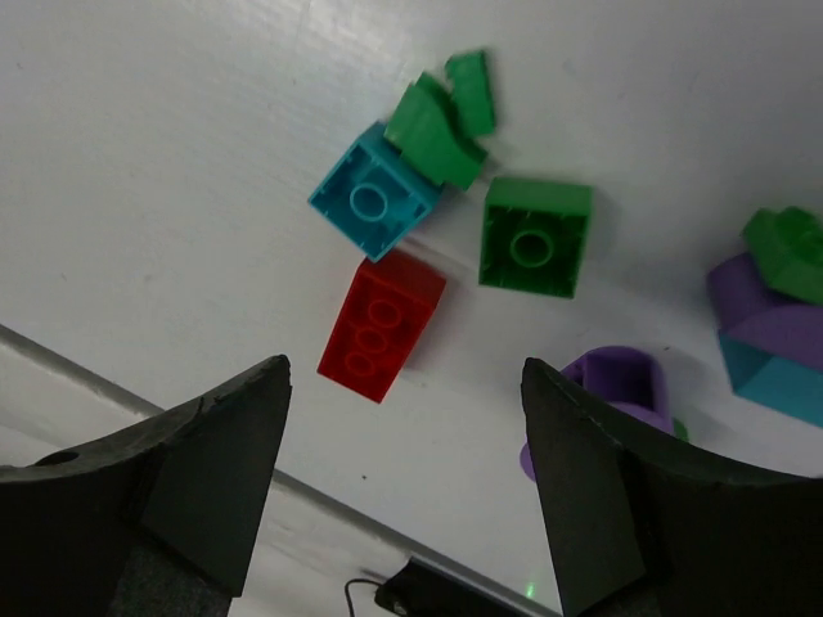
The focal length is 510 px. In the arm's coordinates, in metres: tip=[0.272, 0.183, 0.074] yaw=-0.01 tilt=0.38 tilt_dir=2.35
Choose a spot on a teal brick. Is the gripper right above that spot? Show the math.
Teal brick: pixel (373, 206)
Where the gripper would land: (453, 266)
Offset right in the picture ≈ -0.023 m
Offset up in the picture ≈ 0.031 m
Picture right, in the arm's axes = (cos(yaw), sin(yaw)) = (cos(-0.01), sin(-0.01)) = (1.000, -0.010)
Picture up, in the arm's axes = (-sin(yaw), cos(yaw)) = (0.010, 1.000)
Move = offset right × picture right + offset up × picture up = -0.023 × (1.000, -0.010) + 0.031 × (0.010, 1.000) = (-0.023, 0.031) m
Goal = tip + move = (0.272, 0.183) + (-0.023, 0.031) = (0.249, 0.214) m
Distance to move = √((-0.023)² + 0.031²) = 0.039 m
Lined up (within 0.02 m)? 0.039 ≥ 0.02, so no
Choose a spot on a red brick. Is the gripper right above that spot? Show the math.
Red brick: pixel (383, 327)
Where the gripper would land: (453, 266)
Offset right in the picture ≈ -0.022 m
Offset up in the picture ≈ -0.018 m
Picture right, in the arm's axes = (cos(yaw), sin(yaw)) = (cos(-0.01), sin(-0.01)) = (1.000, -0.010)
Picture up, in the arm's axes = (-sin(yaw), cos(yaw)) = (0.010, 1.000)
Move = offset right × picture right + offset up × picture up = -0.022 × (1.000, -0.010) + (-0.018) × (0.010, 1.000) = (-0.022, -0.018) m
Goal = tip + move = (0.272, 0.183) + (-0.022, -0.018) = (0.250, 0.165) m
Distance to move = √((-0.022)² + (-0.018)²) = 0.028 m
Lined up (within 0.02 m)? 0.028 ≥ 0.02, so no
